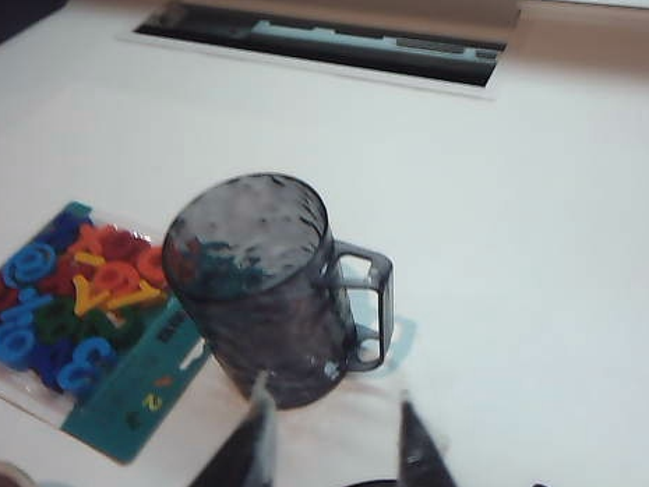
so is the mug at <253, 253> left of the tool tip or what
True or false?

true

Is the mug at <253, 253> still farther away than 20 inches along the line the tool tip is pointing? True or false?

false

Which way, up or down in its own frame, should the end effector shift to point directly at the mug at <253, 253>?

down

